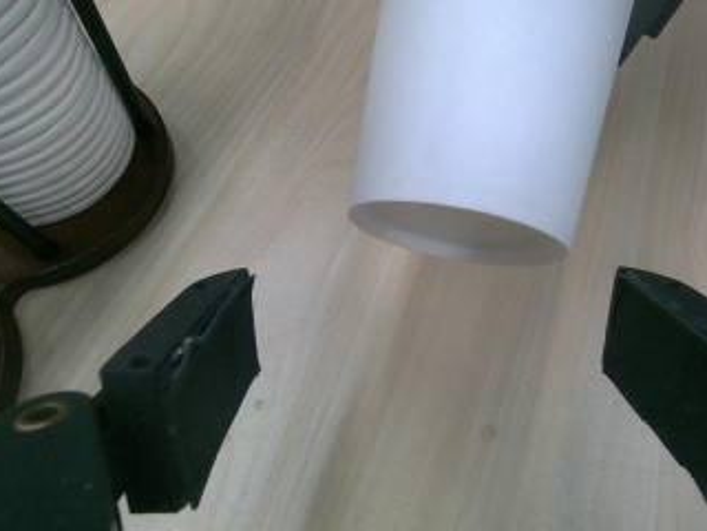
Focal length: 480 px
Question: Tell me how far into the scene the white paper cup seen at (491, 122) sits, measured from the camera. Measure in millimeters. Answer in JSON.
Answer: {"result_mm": 93}

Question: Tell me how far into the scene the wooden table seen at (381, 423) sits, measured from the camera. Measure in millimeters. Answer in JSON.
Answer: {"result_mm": 175}

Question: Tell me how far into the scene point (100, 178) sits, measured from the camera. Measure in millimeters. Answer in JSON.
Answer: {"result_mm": 192}

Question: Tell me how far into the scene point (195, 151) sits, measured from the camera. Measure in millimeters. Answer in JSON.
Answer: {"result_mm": 223}

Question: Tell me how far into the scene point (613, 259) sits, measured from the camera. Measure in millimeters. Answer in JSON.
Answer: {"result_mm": 206}

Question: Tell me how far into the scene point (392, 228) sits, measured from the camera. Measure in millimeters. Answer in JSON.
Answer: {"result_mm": 119}

